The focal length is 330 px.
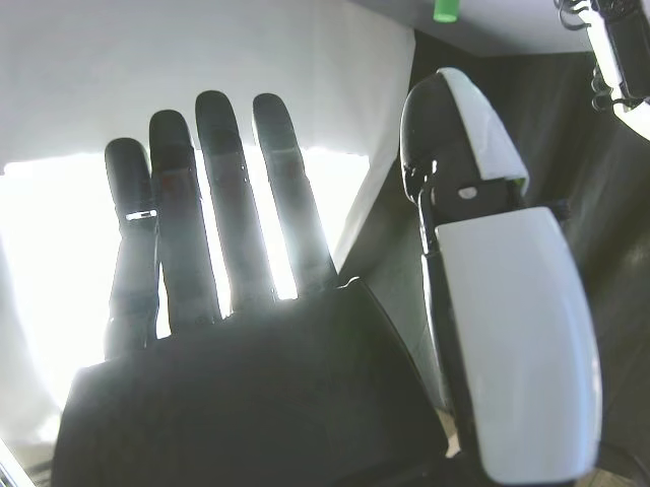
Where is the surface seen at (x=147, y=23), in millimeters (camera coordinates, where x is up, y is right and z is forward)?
(249, -187, 323)

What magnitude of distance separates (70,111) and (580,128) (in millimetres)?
788

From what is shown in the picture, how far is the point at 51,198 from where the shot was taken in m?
0.341

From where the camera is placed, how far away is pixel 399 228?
0.806 metres

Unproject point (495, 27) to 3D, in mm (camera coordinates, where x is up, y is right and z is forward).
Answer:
(356, 256, 470)

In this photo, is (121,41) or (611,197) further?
(611,197)

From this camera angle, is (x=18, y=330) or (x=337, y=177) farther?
(x=337, y=177)

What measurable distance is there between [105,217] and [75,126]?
0.105m

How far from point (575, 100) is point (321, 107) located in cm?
48.0

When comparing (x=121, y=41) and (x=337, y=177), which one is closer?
(x=121, y=41)

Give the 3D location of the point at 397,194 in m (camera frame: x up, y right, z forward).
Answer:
(0.148, 0.156, 0.712)

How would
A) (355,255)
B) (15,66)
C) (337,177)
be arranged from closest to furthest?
(15,66) → (337,177) → (355,255)

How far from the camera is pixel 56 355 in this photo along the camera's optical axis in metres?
0.429

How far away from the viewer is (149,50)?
33.4 cm

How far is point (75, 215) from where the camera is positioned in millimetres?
363

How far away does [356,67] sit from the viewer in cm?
47.6

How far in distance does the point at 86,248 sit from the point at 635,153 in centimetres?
88.0

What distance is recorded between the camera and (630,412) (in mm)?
661

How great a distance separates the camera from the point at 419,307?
840 millimetres

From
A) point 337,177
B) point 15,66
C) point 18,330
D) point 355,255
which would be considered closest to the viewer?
point 15,66

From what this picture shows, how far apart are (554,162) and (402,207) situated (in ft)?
1.024

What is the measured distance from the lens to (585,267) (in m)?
0.637

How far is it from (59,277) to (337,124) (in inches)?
16.96
